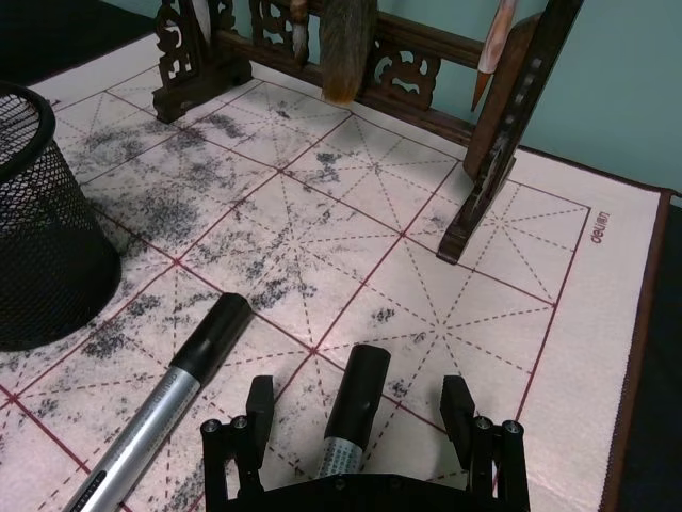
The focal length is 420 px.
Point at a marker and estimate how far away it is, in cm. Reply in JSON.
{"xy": [197, 362], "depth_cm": 19.3}
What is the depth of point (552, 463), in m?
0.184
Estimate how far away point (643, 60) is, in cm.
27.4
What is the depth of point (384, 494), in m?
0.103
